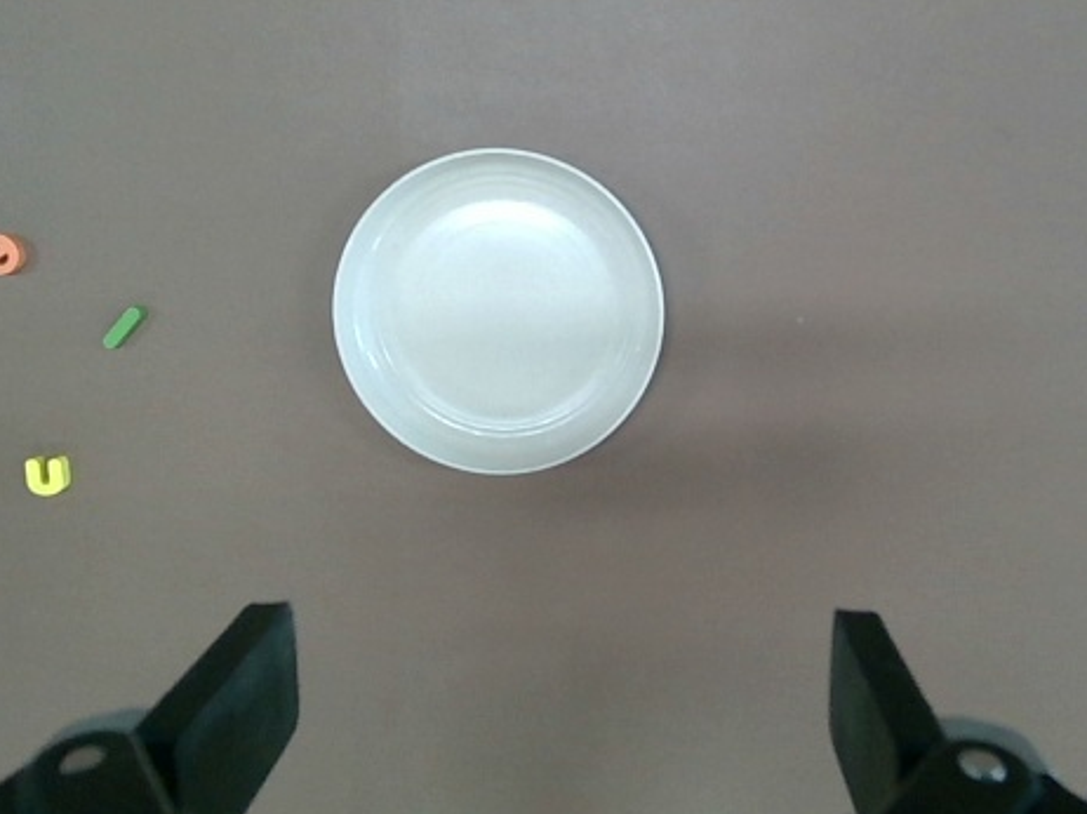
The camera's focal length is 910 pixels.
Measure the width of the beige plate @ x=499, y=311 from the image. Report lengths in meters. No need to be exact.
0.20 meters.

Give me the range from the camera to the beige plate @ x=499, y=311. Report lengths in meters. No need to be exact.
0.57 meters.

